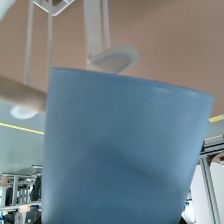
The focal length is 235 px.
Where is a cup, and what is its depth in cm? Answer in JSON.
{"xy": [117, 173], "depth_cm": 8.8}
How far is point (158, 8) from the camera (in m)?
0.296
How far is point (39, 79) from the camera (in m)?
0.425
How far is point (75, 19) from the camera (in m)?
0.300
